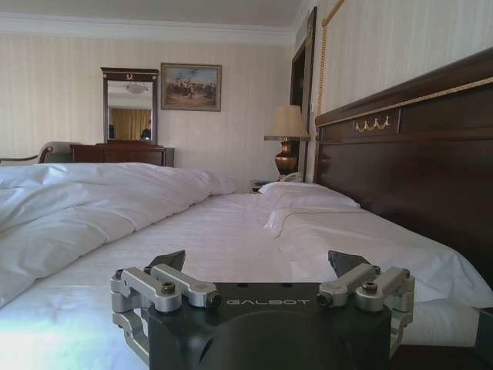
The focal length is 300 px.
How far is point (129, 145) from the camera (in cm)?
374.4
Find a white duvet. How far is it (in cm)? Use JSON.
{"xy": [62, 210], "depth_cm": 90.9}
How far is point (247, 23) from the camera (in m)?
3.846
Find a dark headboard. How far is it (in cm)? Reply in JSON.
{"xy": [408, 149], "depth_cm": 112.8}
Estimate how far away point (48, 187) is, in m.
0.902
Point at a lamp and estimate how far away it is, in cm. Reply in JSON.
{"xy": [288, 130], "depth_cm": 273.4}
